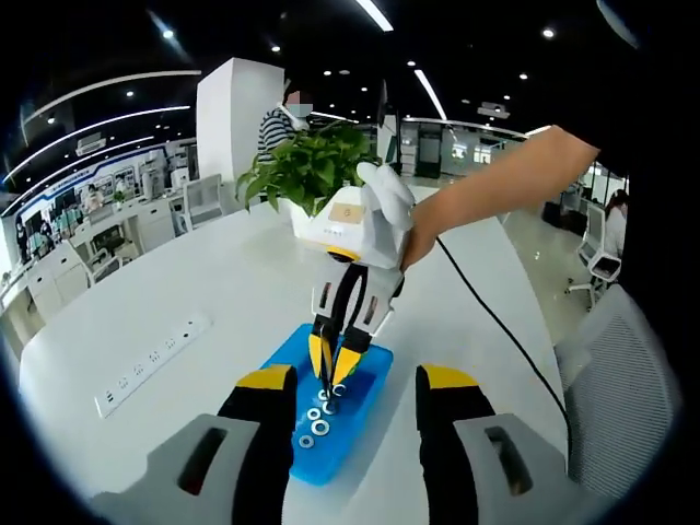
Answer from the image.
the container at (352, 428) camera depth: 164 mm
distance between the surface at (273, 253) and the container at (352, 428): 507 mm
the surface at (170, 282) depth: 444 mm
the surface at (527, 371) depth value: 239 mm
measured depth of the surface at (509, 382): 232 mm
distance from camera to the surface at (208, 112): 2290 mm
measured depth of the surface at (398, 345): 315 mm
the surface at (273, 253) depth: 591 mm
